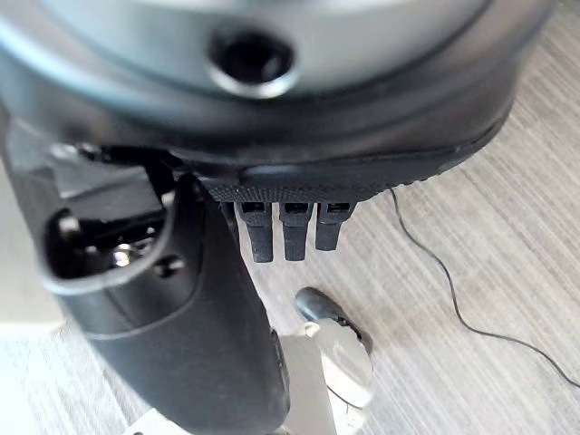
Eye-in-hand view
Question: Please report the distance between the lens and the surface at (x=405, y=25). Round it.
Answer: 4 centimeters

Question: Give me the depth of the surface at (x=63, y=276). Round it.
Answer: 5 centimeters

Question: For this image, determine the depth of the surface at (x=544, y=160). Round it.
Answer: 71 centimeters

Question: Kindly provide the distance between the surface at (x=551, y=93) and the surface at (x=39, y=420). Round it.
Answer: 157 centimeters

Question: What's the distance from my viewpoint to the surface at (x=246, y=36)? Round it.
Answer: 4 centimeters

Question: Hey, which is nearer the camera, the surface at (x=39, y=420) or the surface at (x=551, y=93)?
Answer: the surface at (x=39, y=420)

